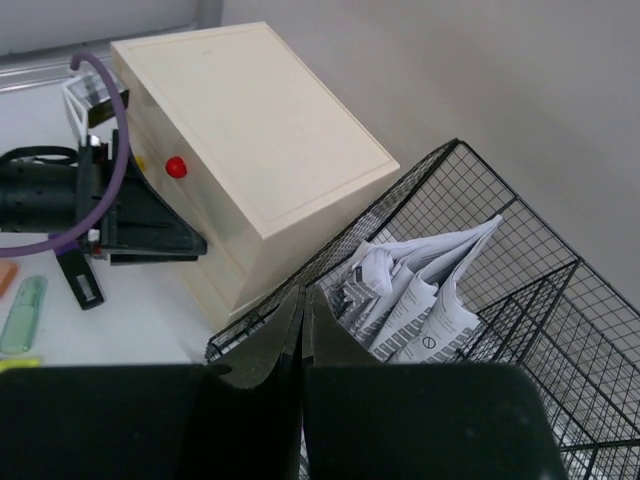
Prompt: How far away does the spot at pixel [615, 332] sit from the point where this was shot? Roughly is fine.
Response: About 0.48 m.

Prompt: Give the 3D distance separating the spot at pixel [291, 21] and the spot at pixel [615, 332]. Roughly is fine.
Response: About 0.66 m.

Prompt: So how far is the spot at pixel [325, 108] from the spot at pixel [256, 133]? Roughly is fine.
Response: About 0.09 m.

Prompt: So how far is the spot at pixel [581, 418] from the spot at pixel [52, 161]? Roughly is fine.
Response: About 0.70 m.

